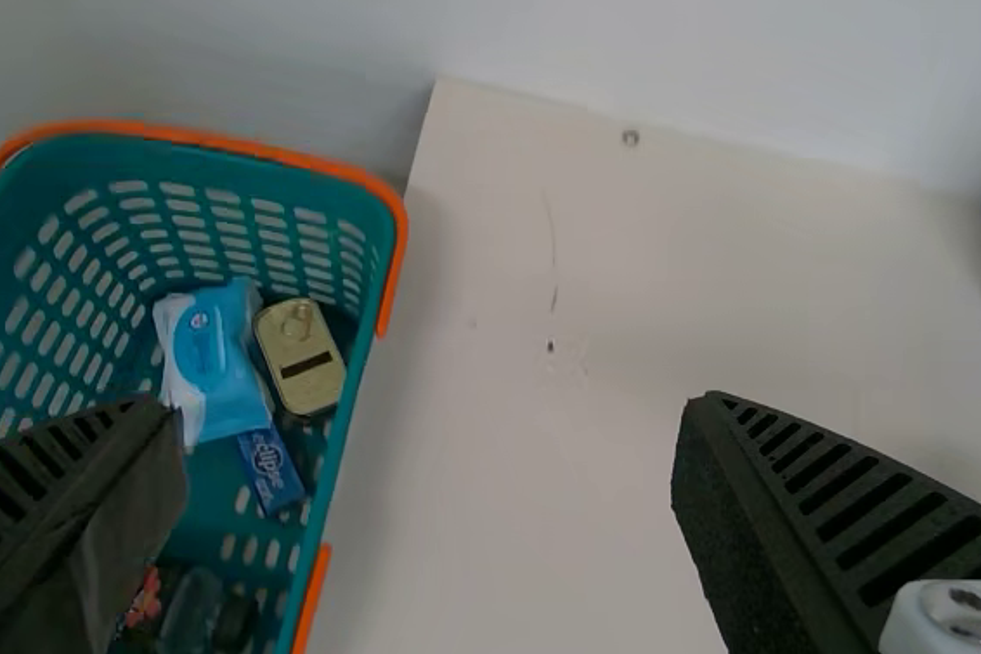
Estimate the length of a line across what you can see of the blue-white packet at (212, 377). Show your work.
Real span ≈ 12.9 cm
Opposite edges: (203, 288), (219, 438)
Span in the image = √((219 − 203)² + (438 − 288)²) = 151 px
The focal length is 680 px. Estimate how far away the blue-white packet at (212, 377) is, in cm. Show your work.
Depth = focal length × real span / span in the image = 680 × 12.9 / 151 = 58.1 cm
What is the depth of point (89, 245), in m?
0.509
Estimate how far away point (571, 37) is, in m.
0.516
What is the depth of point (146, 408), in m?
0.106
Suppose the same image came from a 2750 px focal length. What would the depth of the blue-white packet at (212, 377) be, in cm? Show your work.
Depth = focal length × real span / span in the image = 2750 × 12.9 / 151 = 234.9 cm
